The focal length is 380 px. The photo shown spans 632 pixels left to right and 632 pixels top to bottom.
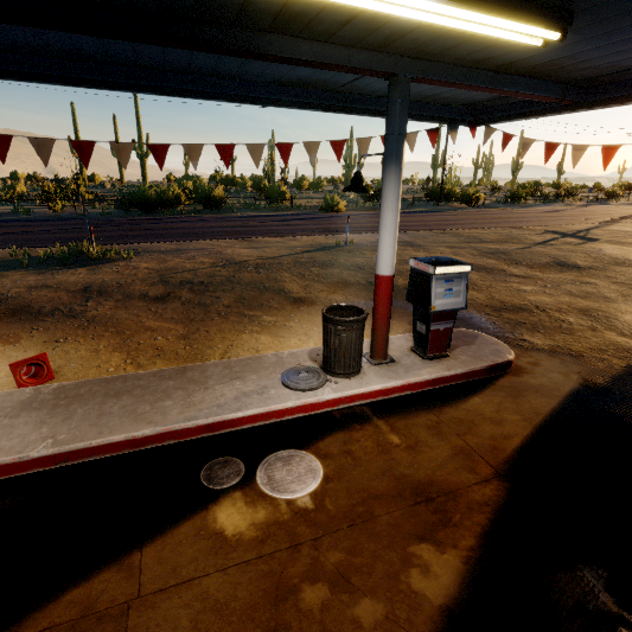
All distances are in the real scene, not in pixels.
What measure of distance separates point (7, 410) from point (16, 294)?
5281mm

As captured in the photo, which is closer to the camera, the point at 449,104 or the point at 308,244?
the point at 449,104

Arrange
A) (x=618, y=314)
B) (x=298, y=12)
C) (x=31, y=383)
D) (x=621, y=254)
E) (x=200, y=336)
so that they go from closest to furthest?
(x=298, y=12)
(x=31, y=383)
(x=200, y=336)
(x=618, y=314)
(x=621, y=254)

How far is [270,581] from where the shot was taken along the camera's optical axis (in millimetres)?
2945

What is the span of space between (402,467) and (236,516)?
1719 millimetres

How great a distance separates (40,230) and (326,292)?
1379 cm

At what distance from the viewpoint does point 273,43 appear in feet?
12.7

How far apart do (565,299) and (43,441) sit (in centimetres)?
1063

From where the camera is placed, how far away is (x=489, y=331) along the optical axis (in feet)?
25.0

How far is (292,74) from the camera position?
5.42 m

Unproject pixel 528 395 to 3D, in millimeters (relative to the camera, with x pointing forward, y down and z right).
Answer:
(5376, 1133, 3050)

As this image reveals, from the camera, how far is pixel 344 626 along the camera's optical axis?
2.66 metres

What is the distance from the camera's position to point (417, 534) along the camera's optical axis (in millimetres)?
3309

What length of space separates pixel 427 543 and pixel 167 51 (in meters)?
6.04

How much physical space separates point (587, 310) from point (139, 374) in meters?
9.39

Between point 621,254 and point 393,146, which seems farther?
point 621,254

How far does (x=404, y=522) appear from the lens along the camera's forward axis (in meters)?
3.42

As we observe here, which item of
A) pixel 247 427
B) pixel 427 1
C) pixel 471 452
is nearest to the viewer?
pixel 427 1

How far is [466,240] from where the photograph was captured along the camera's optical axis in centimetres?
1605

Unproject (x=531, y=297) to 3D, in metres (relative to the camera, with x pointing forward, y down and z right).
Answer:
(9.47, -0.49, 5.53)

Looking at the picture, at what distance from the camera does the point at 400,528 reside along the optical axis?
3.36 metres

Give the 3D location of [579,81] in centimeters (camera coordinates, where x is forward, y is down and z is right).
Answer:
(506, -332, 372)

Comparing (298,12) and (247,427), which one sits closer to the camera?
(298,12)
